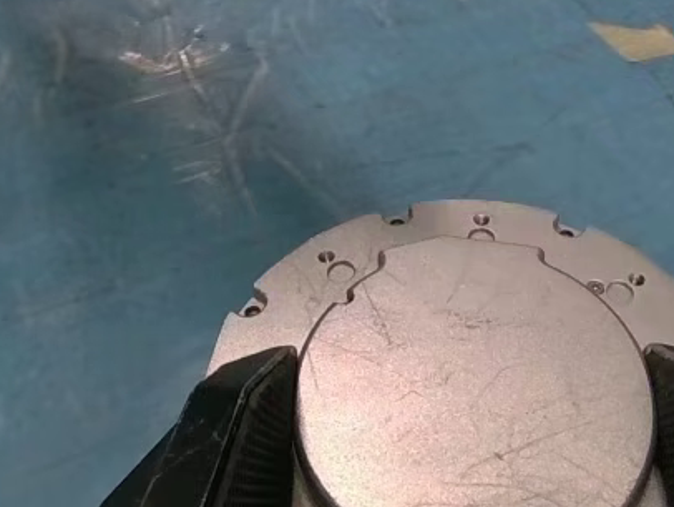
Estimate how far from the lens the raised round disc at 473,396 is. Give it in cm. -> ~9.2 cm.
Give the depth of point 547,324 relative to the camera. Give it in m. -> ~0.100 m.
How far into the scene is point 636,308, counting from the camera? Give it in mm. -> ~107 mm.
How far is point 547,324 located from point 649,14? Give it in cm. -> ~19.3 cm.
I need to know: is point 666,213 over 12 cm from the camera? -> Yes.
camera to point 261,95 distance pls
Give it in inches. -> ~8.5 in.
